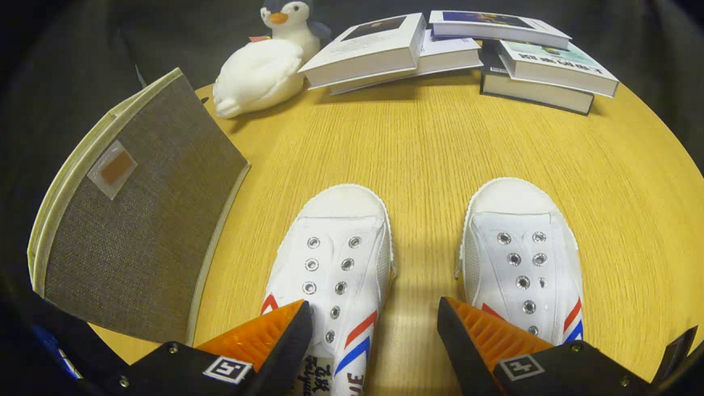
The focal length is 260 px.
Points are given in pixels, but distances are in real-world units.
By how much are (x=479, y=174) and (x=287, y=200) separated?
198mm

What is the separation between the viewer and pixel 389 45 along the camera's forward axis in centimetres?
28.3

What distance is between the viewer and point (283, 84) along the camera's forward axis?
36.4 centimetres

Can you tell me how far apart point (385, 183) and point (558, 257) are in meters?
0.173

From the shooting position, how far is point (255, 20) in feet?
1.762

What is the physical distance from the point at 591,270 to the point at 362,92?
1.272 feet

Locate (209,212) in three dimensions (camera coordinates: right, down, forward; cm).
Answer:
(-15.8, 1.7, 26.1)

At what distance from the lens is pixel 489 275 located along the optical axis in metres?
0.133

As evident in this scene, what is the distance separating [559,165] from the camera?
21.1 cm

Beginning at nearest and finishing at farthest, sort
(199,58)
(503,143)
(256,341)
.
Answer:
(256,341)
(503,143)
(199,58)

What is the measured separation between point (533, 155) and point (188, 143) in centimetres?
35.7

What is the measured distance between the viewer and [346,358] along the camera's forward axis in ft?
0.389

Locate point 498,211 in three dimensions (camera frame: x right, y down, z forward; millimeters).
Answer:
(99, 10, 160)

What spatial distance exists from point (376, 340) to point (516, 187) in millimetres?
167

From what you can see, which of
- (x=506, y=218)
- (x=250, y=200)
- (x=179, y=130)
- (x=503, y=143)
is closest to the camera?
(x=506, y=218)

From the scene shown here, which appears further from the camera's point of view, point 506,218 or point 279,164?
point 279,164

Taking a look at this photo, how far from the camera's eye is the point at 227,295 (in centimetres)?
22.6

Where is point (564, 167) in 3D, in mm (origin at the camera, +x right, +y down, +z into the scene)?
(219, -39, 208)

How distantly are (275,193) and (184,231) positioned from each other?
11.2 centimetres

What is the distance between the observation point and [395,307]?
18.3 cm

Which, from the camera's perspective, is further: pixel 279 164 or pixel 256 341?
pixel 279 164

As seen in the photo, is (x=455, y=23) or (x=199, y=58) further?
(x=199, y=58)

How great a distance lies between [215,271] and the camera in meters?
0.247
